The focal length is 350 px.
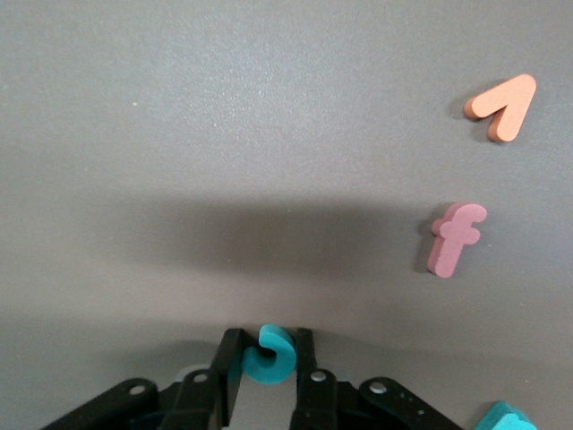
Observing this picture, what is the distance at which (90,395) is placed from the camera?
160 millimetres

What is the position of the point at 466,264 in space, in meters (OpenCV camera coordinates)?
(0.078, 0.020, 0.152)

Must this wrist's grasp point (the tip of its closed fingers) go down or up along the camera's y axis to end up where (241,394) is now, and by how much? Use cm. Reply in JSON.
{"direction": "down", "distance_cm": 2.0}

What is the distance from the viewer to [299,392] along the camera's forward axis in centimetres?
11.1

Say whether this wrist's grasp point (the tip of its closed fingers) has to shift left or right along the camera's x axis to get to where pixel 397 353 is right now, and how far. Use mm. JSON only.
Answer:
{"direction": "right", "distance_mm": 60}

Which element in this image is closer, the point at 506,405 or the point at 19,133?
the point at 19,133

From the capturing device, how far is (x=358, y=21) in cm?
13.5

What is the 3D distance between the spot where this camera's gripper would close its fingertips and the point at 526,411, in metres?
0.128

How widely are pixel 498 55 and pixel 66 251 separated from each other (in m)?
0.197

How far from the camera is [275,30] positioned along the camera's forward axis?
135mm

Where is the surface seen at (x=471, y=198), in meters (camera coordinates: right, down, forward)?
(0.078, -0.009, 0.147)

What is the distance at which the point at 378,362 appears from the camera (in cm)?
15.9

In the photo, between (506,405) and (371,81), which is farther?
(506,405)

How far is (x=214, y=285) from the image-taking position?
15.2cm

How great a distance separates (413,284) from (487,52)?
10.0cm

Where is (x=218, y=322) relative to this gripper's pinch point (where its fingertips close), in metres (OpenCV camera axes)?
(-0.022, -0.016, -0.009)

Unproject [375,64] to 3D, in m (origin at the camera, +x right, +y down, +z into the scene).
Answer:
(0.034, -0.061, 0.138)

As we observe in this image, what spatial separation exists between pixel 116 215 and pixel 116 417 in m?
0.080

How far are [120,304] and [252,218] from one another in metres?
0.071

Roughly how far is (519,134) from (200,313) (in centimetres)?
15.6

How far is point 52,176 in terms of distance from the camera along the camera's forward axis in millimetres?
144

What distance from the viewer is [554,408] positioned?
16.5 centimetres

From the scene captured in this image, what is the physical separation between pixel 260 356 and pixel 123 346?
0.062 meters

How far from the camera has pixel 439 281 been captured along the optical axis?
153 millimetres
